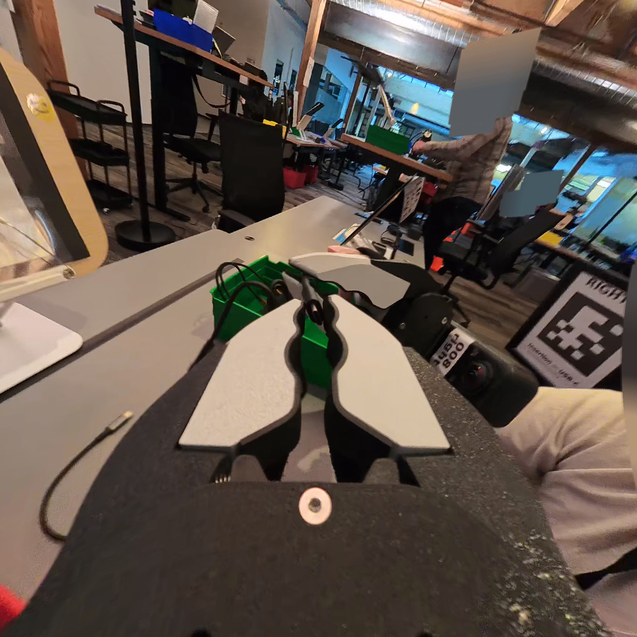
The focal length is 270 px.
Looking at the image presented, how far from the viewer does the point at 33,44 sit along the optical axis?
1816mm

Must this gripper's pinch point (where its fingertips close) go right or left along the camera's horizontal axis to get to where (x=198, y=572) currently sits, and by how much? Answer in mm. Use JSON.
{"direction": "left", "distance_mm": 17}

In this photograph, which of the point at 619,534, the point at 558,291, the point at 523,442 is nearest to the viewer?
the point at 619,534

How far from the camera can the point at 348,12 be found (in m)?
4.794

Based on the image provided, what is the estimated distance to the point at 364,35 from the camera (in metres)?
4.912

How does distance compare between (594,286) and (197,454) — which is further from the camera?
(594,286)

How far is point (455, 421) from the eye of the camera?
0.228 ft

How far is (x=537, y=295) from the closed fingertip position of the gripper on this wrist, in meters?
4.704

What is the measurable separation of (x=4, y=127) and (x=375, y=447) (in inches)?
17.73

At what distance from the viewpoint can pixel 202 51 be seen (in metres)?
1.699

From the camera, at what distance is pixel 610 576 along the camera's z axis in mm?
268

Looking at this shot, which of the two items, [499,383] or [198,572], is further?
[499,383]

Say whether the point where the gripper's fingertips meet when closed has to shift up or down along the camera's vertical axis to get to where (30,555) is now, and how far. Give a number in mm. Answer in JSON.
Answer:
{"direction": "down", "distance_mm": 219}

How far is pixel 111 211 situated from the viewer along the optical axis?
2.156 meters

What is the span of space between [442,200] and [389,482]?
8.021 feet

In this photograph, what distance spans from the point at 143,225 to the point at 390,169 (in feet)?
5.709

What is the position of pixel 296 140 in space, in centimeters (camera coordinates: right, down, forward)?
(-30.7, -251.6, 377.1)

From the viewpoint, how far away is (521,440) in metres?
0.361

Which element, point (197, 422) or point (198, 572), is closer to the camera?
point (198, 572)

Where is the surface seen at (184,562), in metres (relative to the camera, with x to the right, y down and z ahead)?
(-0.021, 0.039, 0.042)

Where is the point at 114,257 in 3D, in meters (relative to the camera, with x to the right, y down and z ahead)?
(-1.316, -0.392, 1.723)

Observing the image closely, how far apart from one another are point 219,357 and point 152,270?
635 millimetres

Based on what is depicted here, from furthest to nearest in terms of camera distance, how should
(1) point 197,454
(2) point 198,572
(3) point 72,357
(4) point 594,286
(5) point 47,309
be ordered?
(4) point 594,286, (5) point 47,309, (3) point 72,357, (1) point 197,454, (2) point 198,572

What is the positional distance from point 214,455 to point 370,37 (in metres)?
7.163

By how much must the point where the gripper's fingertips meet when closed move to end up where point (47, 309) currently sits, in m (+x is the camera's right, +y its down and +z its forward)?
(-0.446, -0.007, 0.297)

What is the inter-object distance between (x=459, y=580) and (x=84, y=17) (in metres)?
5.906

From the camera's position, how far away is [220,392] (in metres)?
0.076
